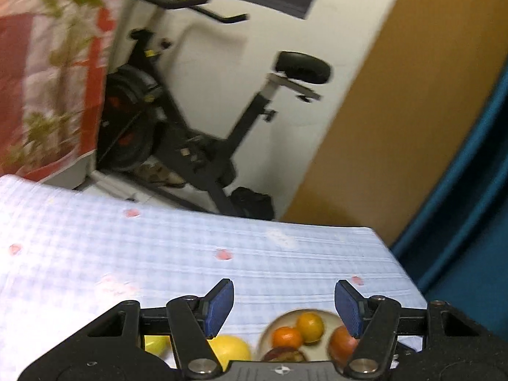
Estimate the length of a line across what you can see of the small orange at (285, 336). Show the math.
Physical span ≈ 3.7 cm
Endpoints: (271, 336), (302, 338)
Apparent span = sqrt((302 - 271)^2 + (338 - 336)^2) = 31 px
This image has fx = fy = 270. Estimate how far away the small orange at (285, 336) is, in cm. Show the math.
Distance = focal length * physical span / apparent span = 270 * 3.7 / 31 = 32.2 cm
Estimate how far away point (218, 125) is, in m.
1.28
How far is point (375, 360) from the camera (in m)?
0.06
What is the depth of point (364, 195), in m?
0.68
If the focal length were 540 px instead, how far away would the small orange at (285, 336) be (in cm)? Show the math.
Distance = focal length * physical span / apparent span = 540 * 3.7 / 31 = 64.5 cm
